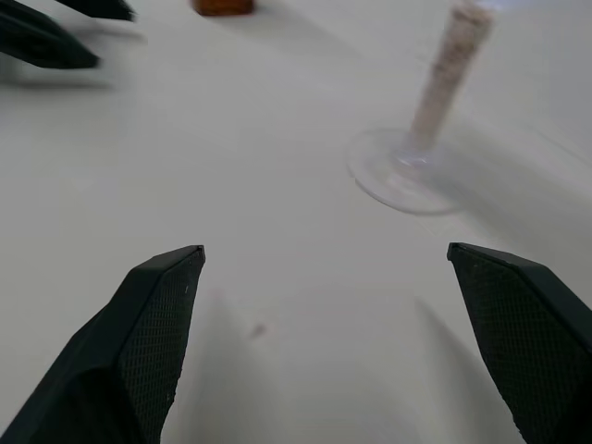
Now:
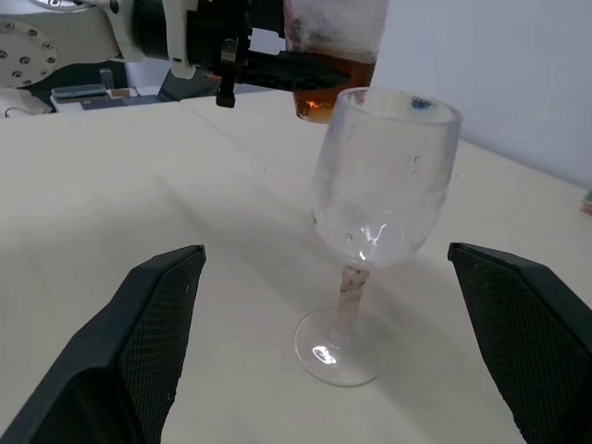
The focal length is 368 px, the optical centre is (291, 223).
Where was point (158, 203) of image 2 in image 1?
[174, 20]
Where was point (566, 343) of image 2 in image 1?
on the gripper
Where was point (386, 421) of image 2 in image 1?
hidden
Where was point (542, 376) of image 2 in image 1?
on the gripper
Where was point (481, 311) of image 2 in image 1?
on the gripper
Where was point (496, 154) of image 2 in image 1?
out of view
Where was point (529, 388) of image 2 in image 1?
on the gripper
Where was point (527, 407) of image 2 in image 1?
on the gripper
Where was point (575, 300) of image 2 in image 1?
on the gripper
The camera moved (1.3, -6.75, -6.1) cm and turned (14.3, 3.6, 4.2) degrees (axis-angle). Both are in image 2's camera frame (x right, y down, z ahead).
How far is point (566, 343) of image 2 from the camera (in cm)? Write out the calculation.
Same point in image 1: it moves with the camera, so can't triangulate
Depth by eye: about 6.1 cm
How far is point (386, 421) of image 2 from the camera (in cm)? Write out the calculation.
Same point in image 1: hidden, so can't triangulate
Depth by eye: about 23.0 cm
